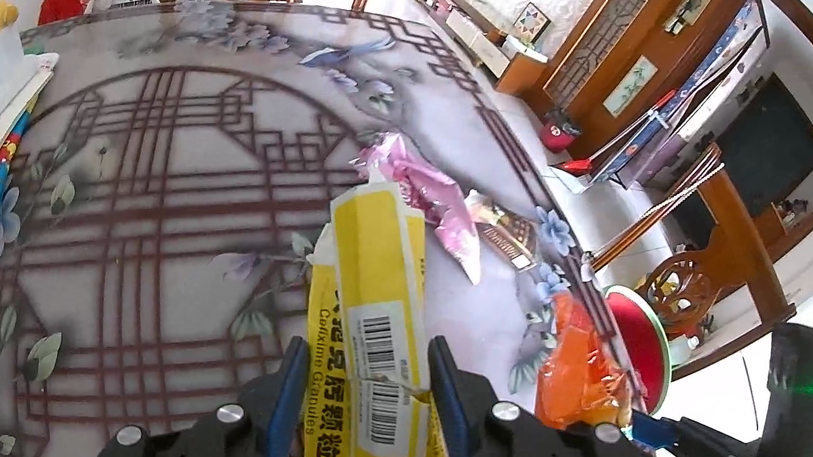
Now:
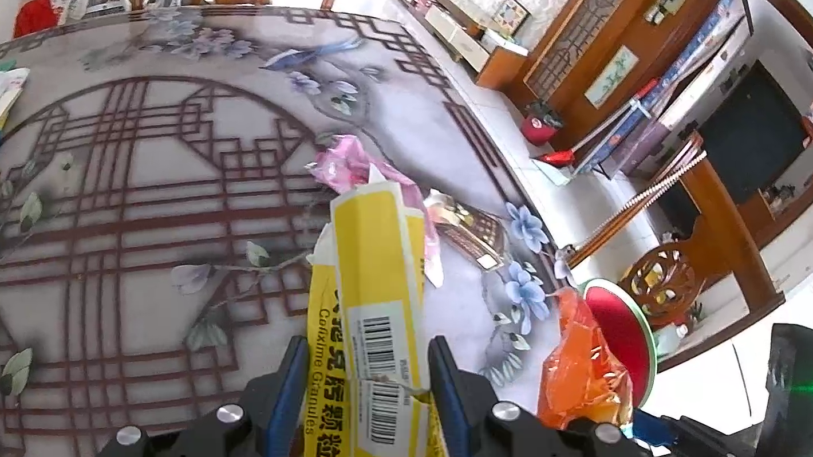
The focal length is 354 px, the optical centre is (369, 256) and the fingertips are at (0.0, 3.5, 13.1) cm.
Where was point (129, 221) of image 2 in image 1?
[169, 207]
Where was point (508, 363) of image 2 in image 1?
[539, 361]
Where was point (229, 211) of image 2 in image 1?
[273, 202]
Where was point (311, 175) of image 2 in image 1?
[355, 170]
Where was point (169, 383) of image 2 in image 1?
[210, 371]
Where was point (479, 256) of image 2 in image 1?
[514, 257]
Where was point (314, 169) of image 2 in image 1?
[358, 164]
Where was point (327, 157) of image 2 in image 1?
[371, 153]
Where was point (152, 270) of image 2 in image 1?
[193, 257]
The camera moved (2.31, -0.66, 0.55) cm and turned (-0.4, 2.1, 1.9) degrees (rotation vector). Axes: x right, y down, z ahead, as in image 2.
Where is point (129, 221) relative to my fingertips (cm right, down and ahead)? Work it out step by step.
In image 1: (169, 207)
Lens distortion: too large to triangulate
Depth by eye ≈ 22.5 cm
Right of the camera ≈ -18.5 cm
Down from the camera ≈ -2.7 cm
Offset = (right, down, depth) - fingertips = (-18.5, -2.7, 22.5) - (0.0, 3.5, 13.1) = (-18.5, -6.2, 9.4) cm
Is that point where the fingertips would close? no
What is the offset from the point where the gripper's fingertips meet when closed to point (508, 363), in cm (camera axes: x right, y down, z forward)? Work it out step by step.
In image 1: (539, 361)
Lens distortion: too large to triangulate
Depth by eye ≈ 27.1 cm
Right of the camera ≈ 11.7 cm
Down from the camera ≈ 9.0 cm
Offset = (right, down, depth) - fingertips = (11.7, 9.0, 27.1) - (0.0, 3.5, 13.1) = (11.7, 5.5, 14.0) cm
Is that point where the fingertips would close? no
